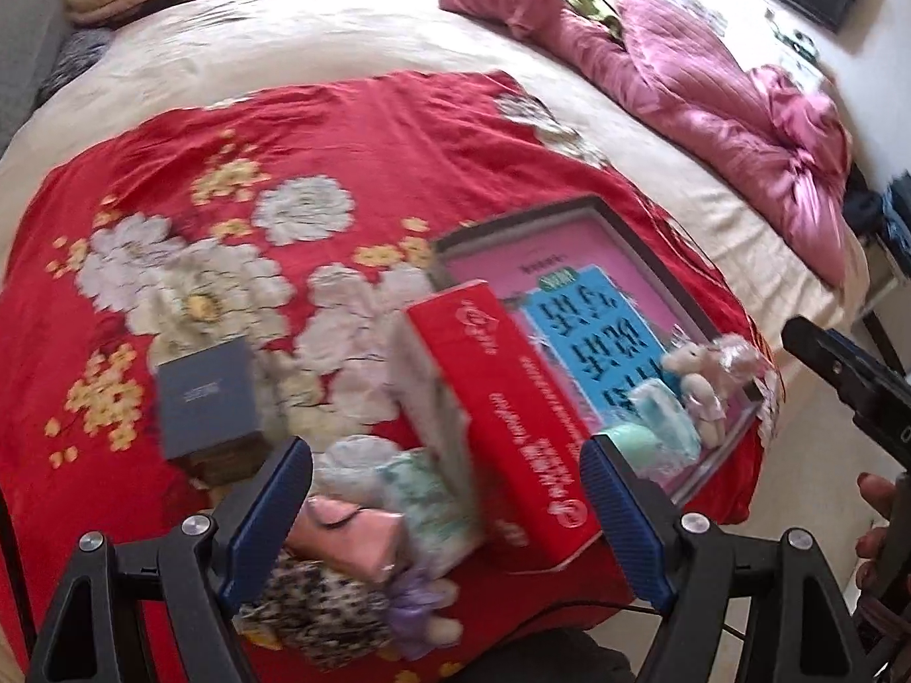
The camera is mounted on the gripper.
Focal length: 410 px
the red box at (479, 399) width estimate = 0.092 m
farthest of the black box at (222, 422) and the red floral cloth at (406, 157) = The red floral cloth
